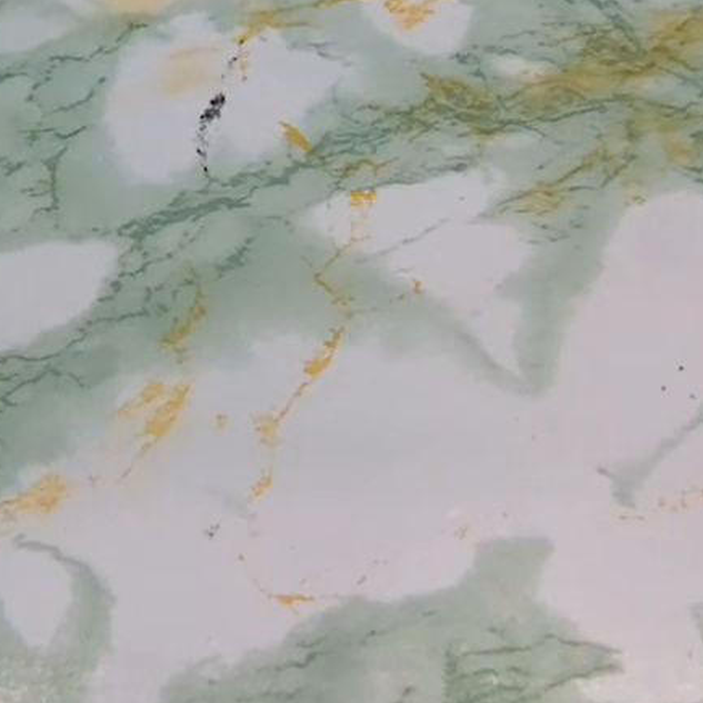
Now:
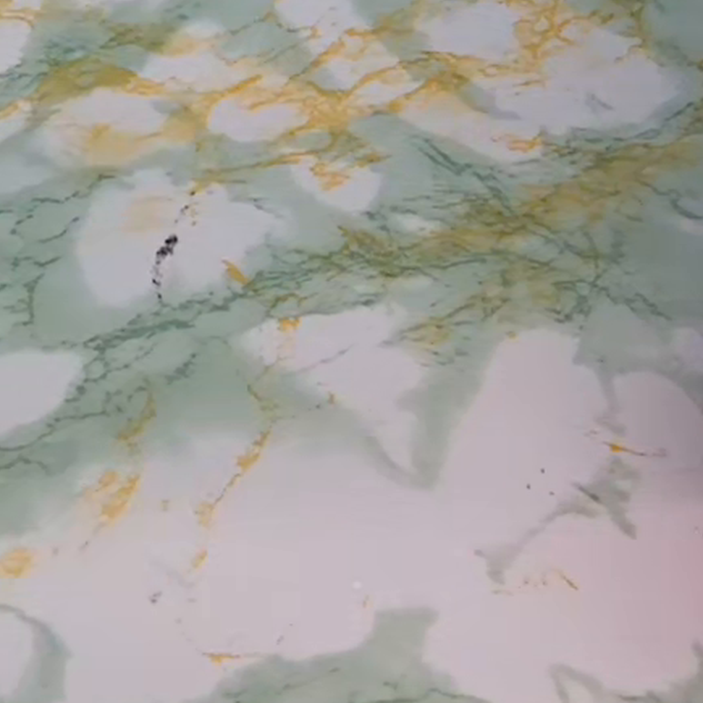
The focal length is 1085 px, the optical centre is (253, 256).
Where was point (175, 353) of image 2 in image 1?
[226, 237]
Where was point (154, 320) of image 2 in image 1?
[200, 199]
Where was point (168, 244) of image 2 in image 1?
[214, 106]
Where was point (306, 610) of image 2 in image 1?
[392, 542]
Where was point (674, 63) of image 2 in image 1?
out of view
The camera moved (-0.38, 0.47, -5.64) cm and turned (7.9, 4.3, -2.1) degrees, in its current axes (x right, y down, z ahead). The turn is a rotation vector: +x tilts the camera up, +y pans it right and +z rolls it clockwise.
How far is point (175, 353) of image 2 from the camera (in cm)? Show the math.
Same point in image 1: (226, 237)
Lens distortion: small
Without the rotation = (226, 237) rotated by (-7.9, -4.3, 2.1) degrees = (142, 385)
Shift in x = 142 - 175 = -33 px
Pixels from centre = 142 - 253 = -111 px
Depth = (focal length · move right - pixels from centre · move ahead) / shift = (1085 · (-0.38) - (-111) · (-5.64)) / (-33) = (-412.3 - 626.04) / (-33) = -1038.34 / (-33) = 31.5 cm
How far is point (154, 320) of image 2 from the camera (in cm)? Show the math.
Same point in image 1: (200, 199)
Lens distortion: small
Without the rotation = (200, 199) rotated by (-7.9, -4.3, 2.1) degrees = (117, 346)
Shift in x = 117 - 154 = -37 px
Pixels from centre = 117 - 253 = -136 px
Depth = (focal length · move right - pixels from centre · move ahead) / shift = (1085 · (-0.38) - (-136) · (-5.64)) / (-37) = (-412.3 - 767.04) / (-37) = -1179.34 / (-37) = 31.9 cm
